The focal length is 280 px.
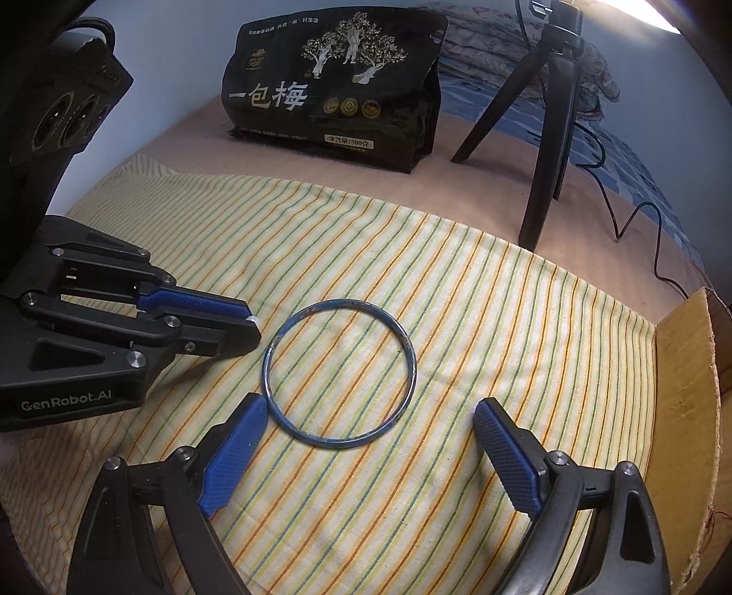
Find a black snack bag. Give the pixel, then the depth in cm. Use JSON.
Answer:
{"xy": [339, 87], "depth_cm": 17.8}

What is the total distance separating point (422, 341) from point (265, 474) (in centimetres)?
9.3

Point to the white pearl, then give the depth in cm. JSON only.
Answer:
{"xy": [253, 321], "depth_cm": 12.6}

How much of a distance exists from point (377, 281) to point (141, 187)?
0.288 meters

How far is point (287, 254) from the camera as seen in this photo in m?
0.157

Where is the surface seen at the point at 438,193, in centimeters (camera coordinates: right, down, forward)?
(5.6, -9.8, 20.2)

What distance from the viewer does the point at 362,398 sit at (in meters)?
0.116

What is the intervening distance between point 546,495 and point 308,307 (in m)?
0.128

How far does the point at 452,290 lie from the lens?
0.480ft

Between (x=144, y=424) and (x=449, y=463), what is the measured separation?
5.74 inches

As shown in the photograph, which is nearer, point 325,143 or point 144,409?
point 144,409

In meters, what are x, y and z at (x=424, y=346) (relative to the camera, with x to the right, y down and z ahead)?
(0.026, 0.013, 0.130)

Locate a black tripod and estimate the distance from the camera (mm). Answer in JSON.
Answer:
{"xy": [549, 128], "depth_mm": 128}

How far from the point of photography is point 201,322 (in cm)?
10.4

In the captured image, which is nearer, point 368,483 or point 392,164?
point 368,483

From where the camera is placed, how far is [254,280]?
147 mm

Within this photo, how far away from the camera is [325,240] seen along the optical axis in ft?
0.534

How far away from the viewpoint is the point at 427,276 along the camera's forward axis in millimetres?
150

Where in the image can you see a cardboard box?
(686,389)

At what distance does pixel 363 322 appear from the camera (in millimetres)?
135

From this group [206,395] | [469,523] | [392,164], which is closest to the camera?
[469,523]
